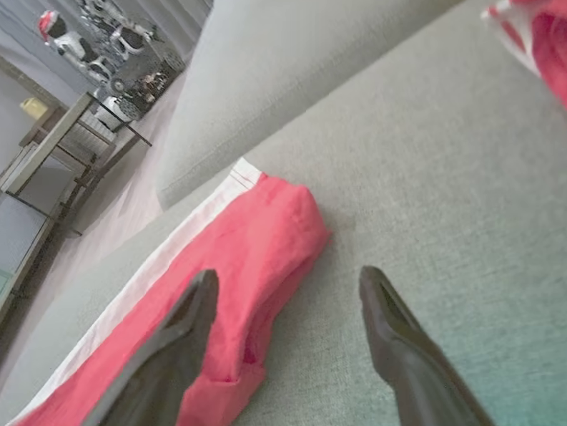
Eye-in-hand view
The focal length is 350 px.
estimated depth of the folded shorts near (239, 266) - 0.190 m
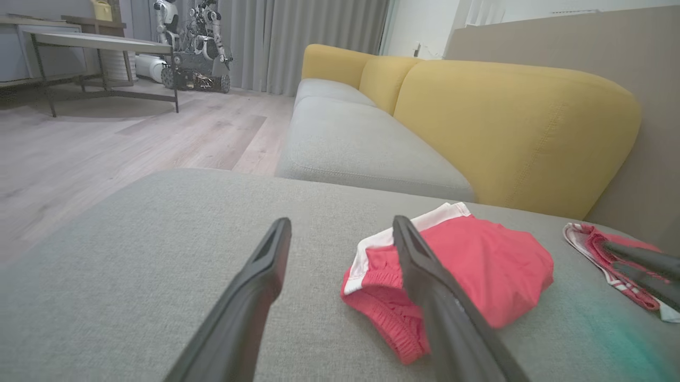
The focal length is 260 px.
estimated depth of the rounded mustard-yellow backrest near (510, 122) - 0.698 m
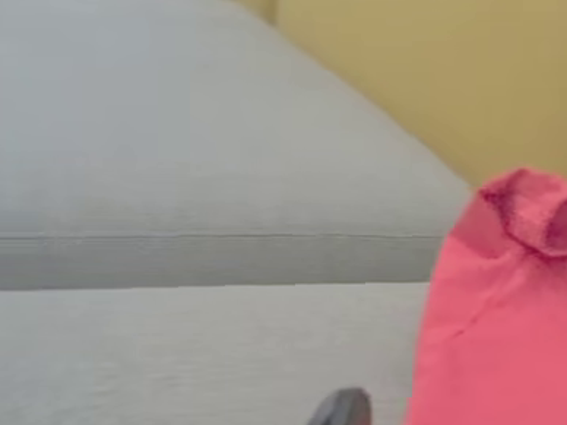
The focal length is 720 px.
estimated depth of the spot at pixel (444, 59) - 0.900 m
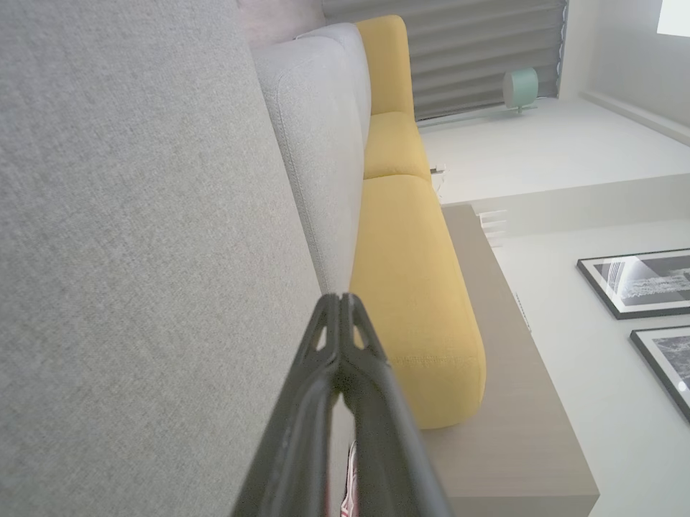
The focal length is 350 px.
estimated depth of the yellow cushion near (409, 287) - 0.982 m
